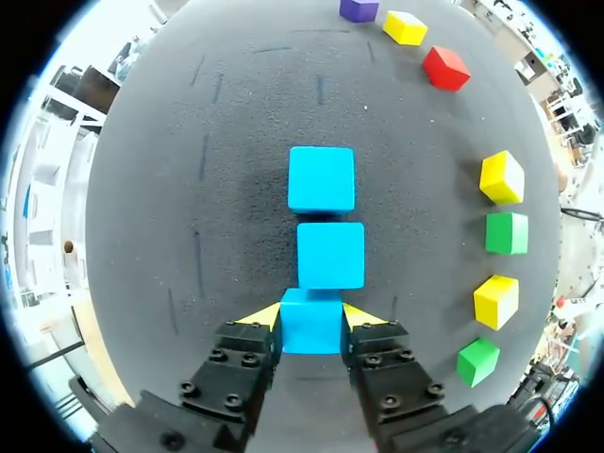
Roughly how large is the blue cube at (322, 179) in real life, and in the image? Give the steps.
Physical size ≈ 2.9 cm
Edge pixels: (289, 179), (354, 179)
Apparent size = 354 - 289 = 65 px
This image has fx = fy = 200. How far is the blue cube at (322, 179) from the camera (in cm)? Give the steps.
Depth = focal length * physical size / apparent size = 200 * 2.9 / 65 = 8.9 cm
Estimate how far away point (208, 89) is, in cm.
12.1
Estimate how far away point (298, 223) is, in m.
0.12
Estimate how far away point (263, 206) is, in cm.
11.8
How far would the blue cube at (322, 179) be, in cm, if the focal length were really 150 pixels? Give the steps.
Depth = focal length * physical size / apparent size = 150 * 2.9 / 65 = 6.7 cm
